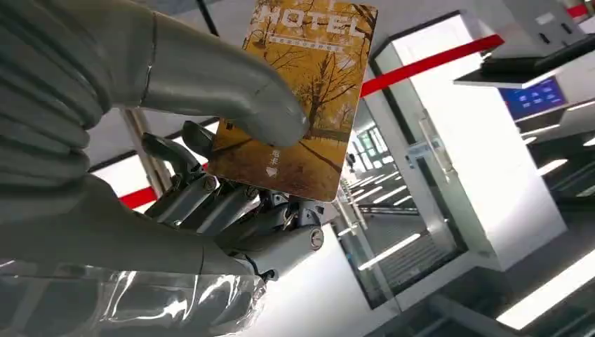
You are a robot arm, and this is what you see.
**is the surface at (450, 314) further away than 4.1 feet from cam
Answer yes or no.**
Yes.

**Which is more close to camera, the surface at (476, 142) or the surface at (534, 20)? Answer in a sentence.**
The surface at (534, 20) is the nearer one.

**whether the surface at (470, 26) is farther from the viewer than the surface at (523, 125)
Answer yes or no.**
No.

